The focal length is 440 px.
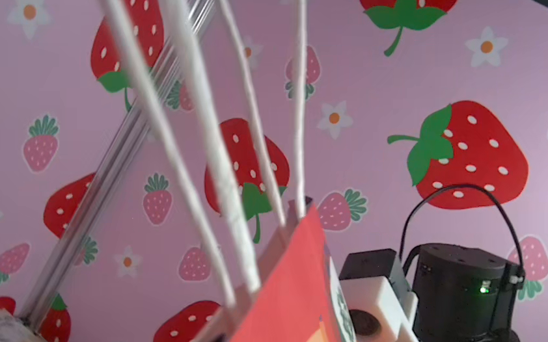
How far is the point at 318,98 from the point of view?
2.612 feet

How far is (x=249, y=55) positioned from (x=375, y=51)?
8.88 inches

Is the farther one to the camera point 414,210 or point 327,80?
point 327,80

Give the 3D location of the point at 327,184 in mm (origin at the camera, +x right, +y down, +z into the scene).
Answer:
(92, 29, 765)

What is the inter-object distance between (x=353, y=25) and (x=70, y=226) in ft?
2.094

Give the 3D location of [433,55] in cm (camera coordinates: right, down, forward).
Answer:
(25.5, -16.5, 74.9)

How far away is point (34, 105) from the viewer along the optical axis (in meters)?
0.688

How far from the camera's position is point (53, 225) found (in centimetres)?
83.2

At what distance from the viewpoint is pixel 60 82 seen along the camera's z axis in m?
0.712

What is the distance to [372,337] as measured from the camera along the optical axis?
0.199m

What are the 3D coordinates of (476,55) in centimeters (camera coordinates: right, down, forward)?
(31.5, -16.0, 72.9)

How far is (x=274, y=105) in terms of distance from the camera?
0.823 metres

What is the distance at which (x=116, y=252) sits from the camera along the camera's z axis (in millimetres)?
862

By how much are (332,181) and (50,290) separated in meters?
0.607

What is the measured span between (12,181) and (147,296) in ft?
0.971

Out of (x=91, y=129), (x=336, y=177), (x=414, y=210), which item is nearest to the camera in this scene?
(x=414, y=210)

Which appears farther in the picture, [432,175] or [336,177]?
[336,177]

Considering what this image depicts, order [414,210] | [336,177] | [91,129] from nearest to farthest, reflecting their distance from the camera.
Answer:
1. [414,210]
2. [336,177]
3. [91,129]

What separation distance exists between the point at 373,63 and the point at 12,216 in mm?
653

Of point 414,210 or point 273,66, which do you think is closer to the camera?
point 414,210

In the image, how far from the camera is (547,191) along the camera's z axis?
0.664 m

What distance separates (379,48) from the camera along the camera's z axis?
0.778 meters

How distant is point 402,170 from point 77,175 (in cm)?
58.7
